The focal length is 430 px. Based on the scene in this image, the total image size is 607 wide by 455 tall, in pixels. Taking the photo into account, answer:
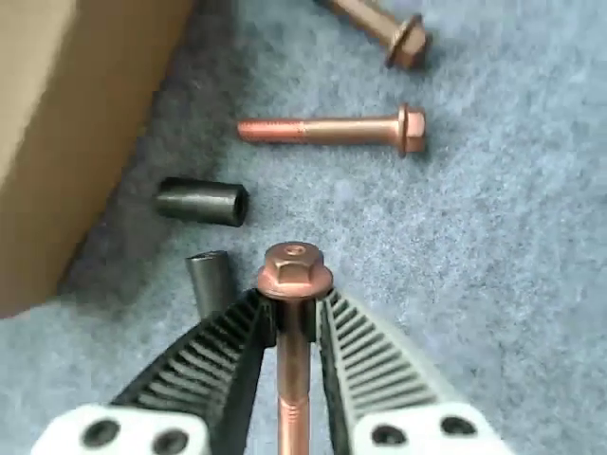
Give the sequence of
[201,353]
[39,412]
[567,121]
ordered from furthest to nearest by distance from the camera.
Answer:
[39,412], [567,121], [201,353]

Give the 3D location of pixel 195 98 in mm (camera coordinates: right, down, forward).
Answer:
(-41, -51, 176)

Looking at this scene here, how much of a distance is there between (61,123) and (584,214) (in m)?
0.184

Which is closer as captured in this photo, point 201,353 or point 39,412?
point 201,353

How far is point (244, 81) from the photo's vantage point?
17.1cm

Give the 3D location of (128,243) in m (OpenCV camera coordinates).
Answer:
(-0.075, 0.009, 0.193)

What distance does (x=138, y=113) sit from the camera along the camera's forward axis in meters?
0.175

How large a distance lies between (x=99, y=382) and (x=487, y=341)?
0.174 metres

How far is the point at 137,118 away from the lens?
176mm

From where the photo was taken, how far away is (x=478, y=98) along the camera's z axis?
0.157 meters

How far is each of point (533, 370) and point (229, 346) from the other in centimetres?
12.7

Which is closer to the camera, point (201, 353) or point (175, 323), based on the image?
point (201, 353)

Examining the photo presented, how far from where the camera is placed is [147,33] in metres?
0.158

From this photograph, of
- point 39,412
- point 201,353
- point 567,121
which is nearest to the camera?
point 201,353

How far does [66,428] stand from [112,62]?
0.123m

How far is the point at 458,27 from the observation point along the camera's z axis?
0.155 m

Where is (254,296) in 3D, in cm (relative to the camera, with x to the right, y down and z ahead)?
(-1.1, 2.0, 11.7)

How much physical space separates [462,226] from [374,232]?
3.3cm

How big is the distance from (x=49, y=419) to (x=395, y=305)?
7.11 inches

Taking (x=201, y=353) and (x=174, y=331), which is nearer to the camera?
(x=201, y=353)

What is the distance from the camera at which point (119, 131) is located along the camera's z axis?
171mm

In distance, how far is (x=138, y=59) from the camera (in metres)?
0.160

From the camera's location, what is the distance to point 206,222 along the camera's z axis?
0.174 m
